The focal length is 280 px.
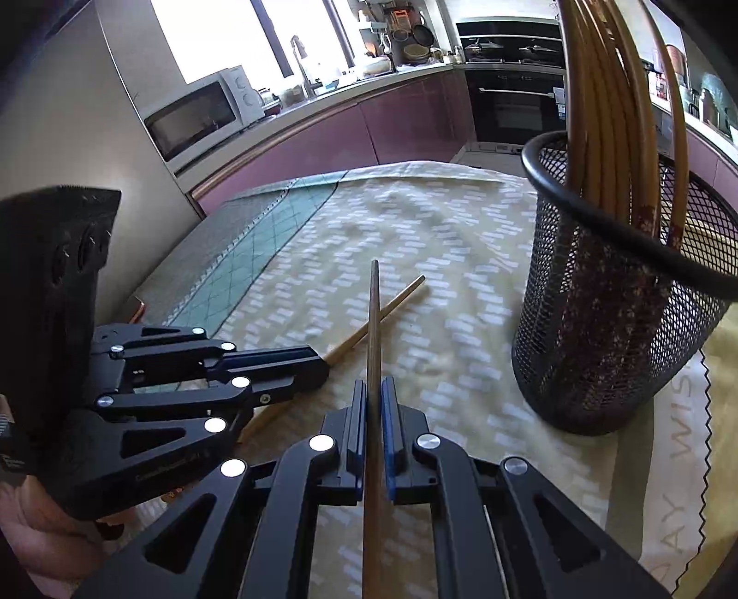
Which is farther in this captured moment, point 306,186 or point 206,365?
point 306,186

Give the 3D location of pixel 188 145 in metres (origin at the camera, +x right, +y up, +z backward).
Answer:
(-0.529, 0.507, -0.582)

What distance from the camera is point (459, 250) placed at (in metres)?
0.18

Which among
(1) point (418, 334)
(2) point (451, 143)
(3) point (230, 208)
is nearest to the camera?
(1) point (418, 334)

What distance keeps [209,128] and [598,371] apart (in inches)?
38.56

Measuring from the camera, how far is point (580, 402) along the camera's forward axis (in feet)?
0.27

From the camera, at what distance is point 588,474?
78 mm

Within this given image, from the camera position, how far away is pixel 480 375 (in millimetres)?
126

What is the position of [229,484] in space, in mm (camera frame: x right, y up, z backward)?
(-37, -43, -58)

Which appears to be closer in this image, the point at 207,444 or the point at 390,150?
the point at 207,444

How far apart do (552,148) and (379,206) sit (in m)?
0.19

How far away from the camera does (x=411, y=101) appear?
44.97 inches

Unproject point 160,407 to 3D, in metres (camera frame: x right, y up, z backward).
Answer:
(-0.077, -0.032, -0.079)

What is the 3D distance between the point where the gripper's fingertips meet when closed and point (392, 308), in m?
0.06

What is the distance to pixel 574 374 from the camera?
0.08 m

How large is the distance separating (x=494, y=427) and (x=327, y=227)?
0.21 meters

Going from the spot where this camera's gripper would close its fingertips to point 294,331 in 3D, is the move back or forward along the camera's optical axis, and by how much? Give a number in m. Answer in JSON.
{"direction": "forward", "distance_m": 0.051}

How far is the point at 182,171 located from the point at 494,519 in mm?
933

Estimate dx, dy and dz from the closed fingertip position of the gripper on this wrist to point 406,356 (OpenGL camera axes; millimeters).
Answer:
(18, 17, -16)

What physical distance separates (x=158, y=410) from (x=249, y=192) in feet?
1.40

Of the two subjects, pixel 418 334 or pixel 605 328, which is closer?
pixel 605 328

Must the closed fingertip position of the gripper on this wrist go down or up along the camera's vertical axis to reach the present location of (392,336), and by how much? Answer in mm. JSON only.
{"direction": "up", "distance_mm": 27}

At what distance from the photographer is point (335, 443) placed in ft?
0.26

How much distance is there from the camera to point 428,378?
0.13m

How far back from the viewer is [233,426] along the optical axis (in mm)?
91

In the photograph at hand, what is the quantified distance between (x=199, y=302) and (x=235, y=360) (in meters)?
0.16

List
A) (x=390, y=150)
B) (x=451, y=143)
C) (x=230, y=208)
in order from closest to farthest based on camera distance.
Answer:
(x=230, y=208)
(x=390, y=150)
(x=451, y=143)
